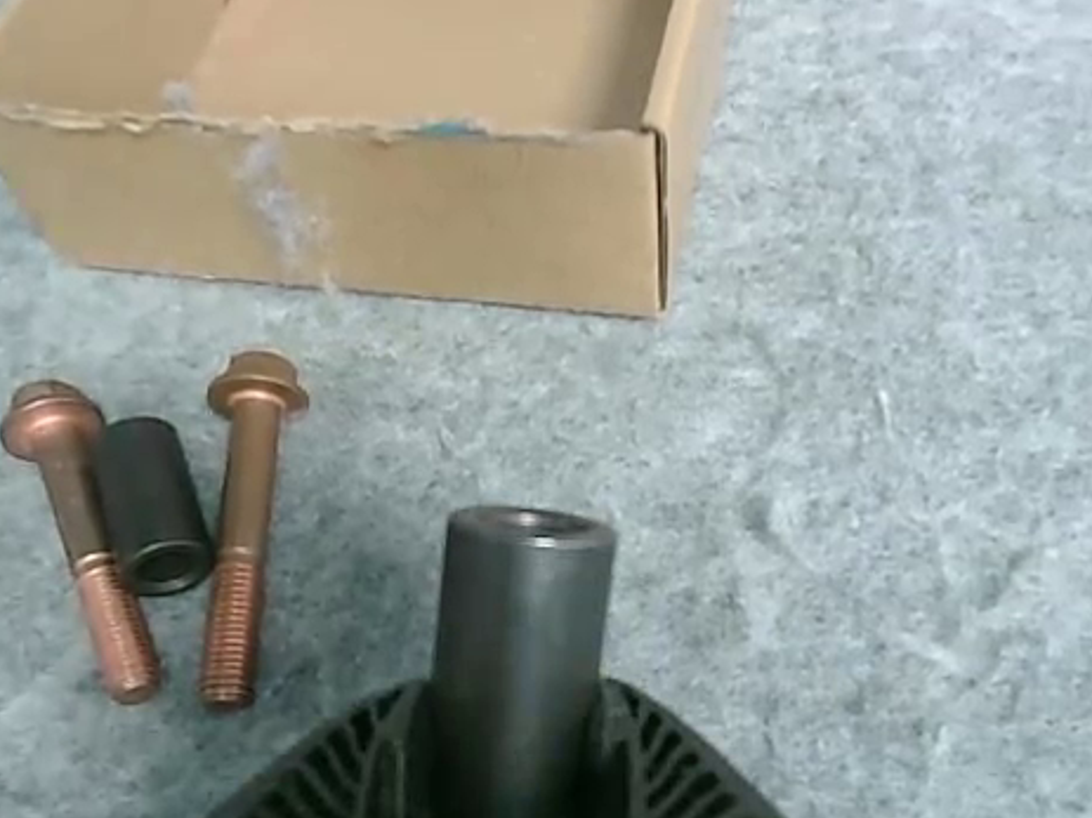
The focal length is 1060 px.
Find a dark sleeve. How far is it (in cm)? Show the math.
Pixel: (517, 654)
Edges: (432, 674), (594, 692)
Size in pixels = √((594 - 432)² + (692 - 674)²) = 163 px
True size ≈ 1.9 cm
Depth = focal length × true size / size in pixels = 1060 × 1.9 / 163 = 12.4 cm
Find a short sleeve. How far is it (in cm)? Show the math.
Pixel: (154, 503)
Edges: (125, 420), (174, 592)
Size in pixels = √((174 - 125)² + (592 - 420)²) = 179 px
True size ≈ 3.8 cm
Depth = focal length × true size / size in pixels = 1060 × 3.8 / 179 = 22.5 cm
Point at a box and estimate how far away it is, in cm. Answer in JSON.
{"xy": [373, 206], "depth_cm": 21.7}
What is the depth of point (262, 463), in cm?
21.9
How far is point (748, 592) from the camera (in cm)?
20.1
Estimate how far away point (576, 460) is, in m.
0.22
